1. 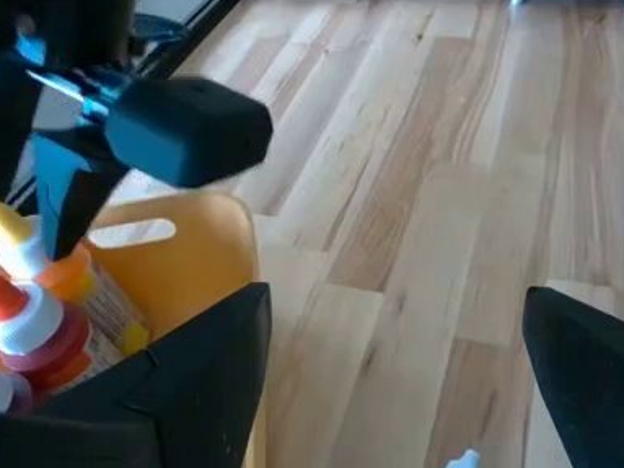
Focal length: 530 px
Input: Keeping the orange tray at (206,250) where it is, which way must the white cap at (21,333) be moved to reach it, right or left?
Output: Right
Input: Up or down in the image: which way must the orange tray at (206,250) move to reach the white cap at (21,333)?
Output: Down
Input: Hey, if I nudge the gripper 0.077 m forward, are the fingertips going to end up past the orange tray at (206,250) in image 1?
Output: No
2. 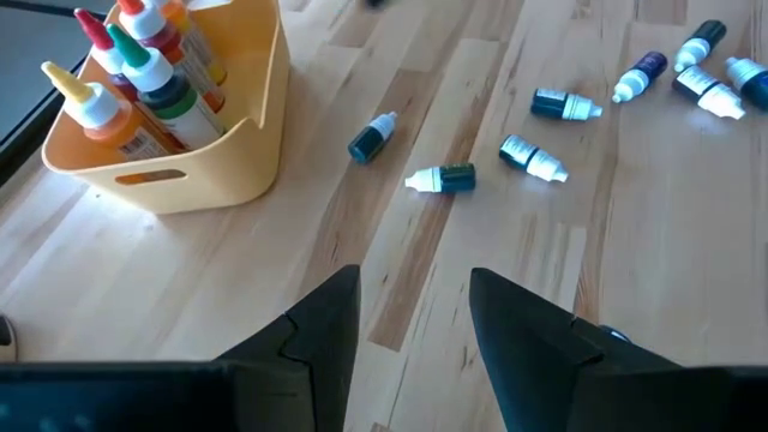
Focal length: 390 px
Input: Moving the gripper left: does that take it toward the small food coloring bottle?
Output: No
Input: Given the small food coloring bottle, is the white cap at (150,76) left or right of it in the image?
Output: Left
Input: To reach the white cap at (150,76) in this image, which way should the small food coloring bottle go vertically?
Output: Up
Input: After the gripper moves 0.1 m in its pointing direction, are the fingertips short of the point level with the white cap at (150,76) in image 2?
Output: Yes
